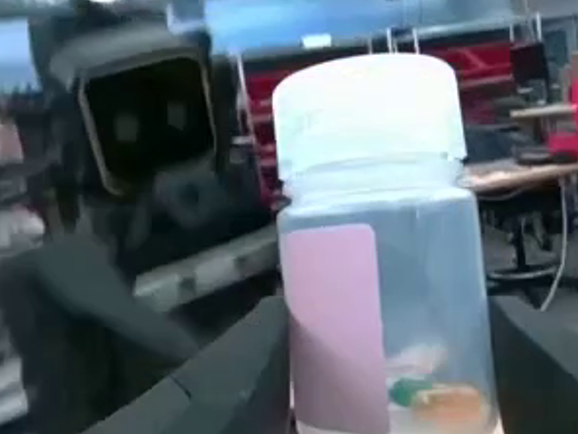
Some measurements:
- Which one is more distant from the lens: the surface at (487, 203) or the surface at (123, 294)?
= surface at (487, 203)
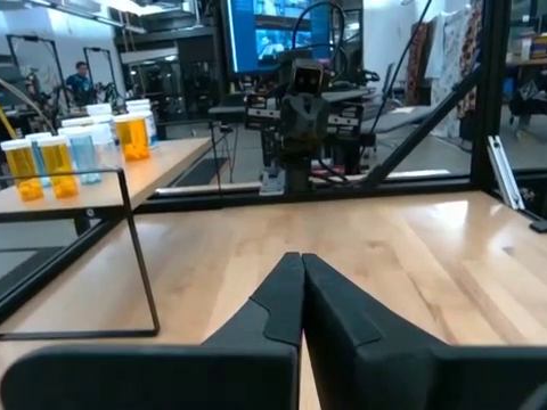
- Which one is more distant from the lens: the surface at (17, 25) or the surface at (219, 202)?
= surface at (17, 25)
